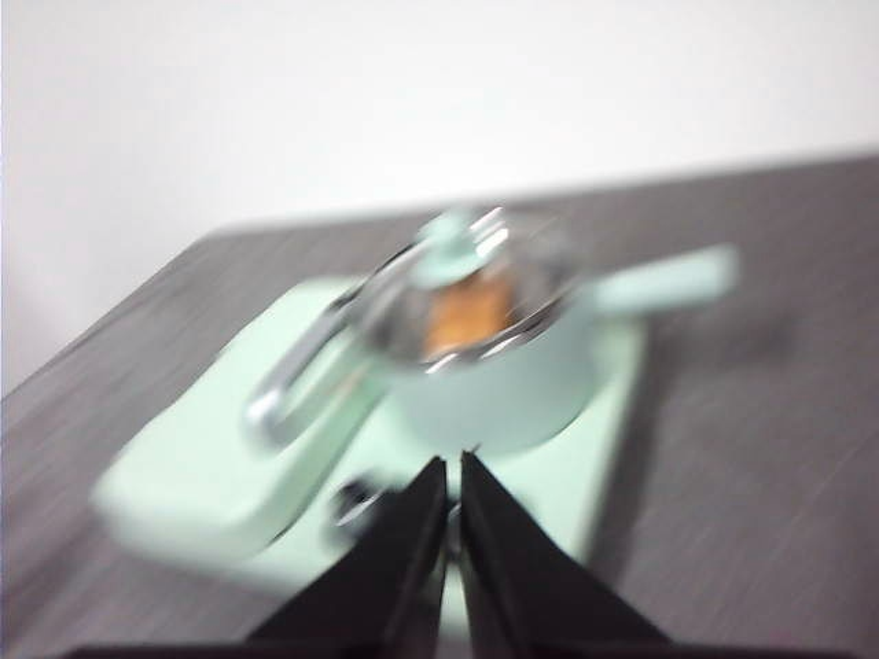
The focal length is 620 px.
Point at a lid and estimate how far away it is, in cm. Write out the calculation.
Pixel: (481, 284)
Opposite edges: (359, 333), (565, 241)
Size in the image = √((565 − 359)² + (333 − 241)²) = 226 px
Real size ≈ 14.9 cm
Distance = focal length × real size ÷ size in the image = 620 × 14.9 ÷ 226 = 40.9 cm
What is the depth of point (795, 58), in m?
0.620
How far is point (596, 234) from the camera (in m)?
0.687
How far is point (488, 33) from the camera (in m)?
0.721
